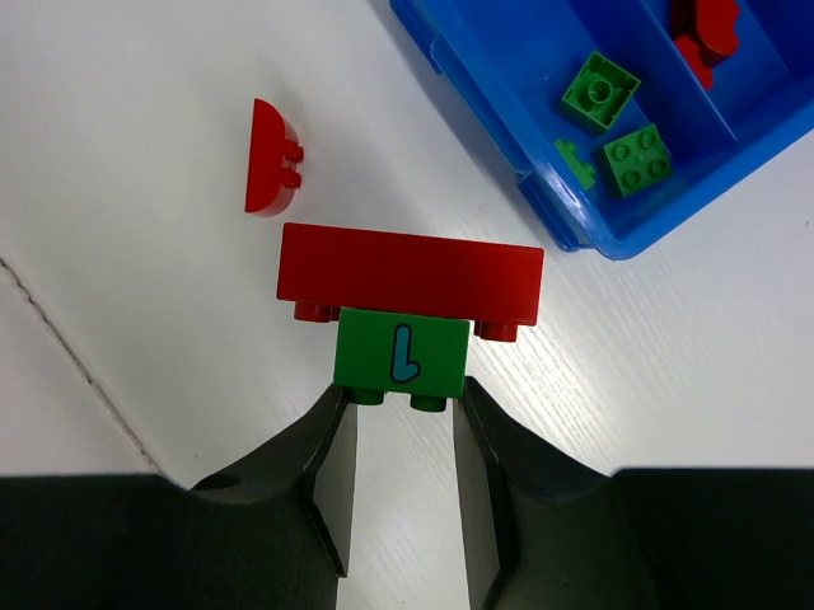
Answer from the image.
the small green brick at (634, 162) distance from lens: 28.1 cm.
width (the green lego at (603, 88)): 3.2 cm.
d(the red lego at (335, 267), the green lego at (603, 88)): 23.2 cm.
